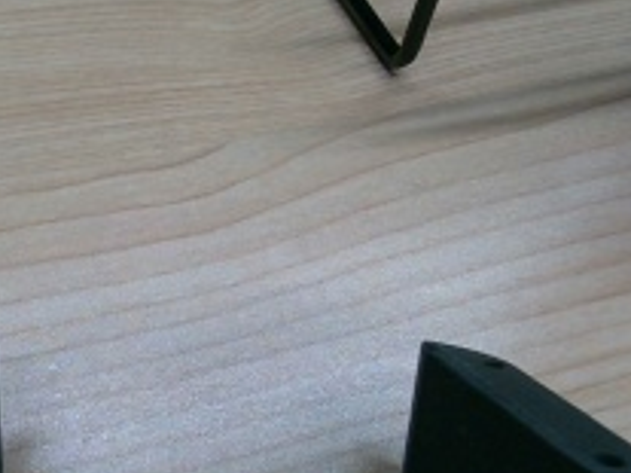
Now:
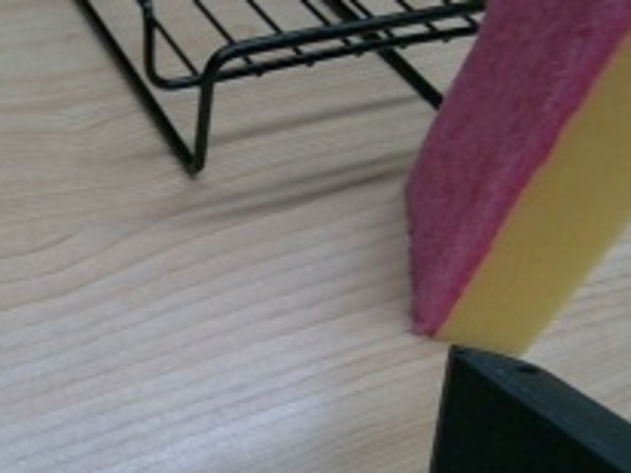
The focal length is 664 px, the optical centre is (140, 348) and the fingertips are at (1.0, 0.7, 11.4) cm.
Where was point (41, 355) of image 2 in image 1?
[177, 320]
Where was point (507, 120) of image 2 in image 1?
out of view
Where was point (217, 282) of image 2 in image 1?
[436, 228]
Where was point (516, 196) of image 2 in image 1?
out of view
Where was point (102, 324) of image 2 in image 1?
[266, 281]
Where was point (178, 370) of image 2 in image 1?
[382, 358]
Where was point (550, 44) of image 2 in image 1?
out of view
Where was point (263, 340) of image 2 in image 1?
[511, 322]
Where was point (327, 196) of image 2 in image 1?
[594, 110]
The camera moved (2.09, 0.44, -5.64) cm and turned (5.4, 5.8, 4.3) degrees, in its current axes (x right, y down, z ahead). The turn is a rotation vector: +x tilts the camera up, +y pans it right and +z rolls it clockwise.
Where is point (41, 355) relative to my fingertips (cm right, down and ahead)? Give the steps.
In image 1: (177, 320)
Lens distortion: small
With the camera's turn undone = (177, 320) rotated by (-5.4, -5.8, -4.3) degrees = (110, 382)
Disparity in x = 110 − 41 = 69 px
Pixels from centre = 110 − 140 = -30 px
Depth = (focal length × move right − pixels from centre × move ahead) / disparity = (664 × 2.09 − (-30) × (-5.64)) / 69 = (1387.76 − 169.2) / 69 = 1218.56 / 69 = 17.7 cm
Right of the camera = (x − centre x) × depth / focal length = (41 − 140) × 17.7 / 664 = -2.6 cm
Down from the camera = (y − centre y) × depth / focal length = (355 − 348) × 17.7 / 664 = 0.2 cm
Offset = (right, down, depth) − fingertips = (-2.6, 0.2, 17.7) − (1.0, 0.7, 11.4) = (-3.6, -0.5, 6.3) cm
Between the fingers? no
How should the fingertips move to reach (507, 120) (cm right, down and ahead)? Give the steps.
In image 1: out of view, so can't triangulate
Depth ≈ 14.5 cm
Right of the camera = (x − centre x) × depth / focal length = (507 − 140) × 14.5 / 664 = 8.0 cm
Down from the camera = (y − centre y) × depth / focal length = (120 − 348) × 14.5 / 664 = -5.0 cm
Offset = (right, down, depth) − fingertips = (8.0, -5.0, 14.5) − (1.0, 0.7, 11.4) = (7.0, -5.7, 3.1) cm
Between the fingers? no
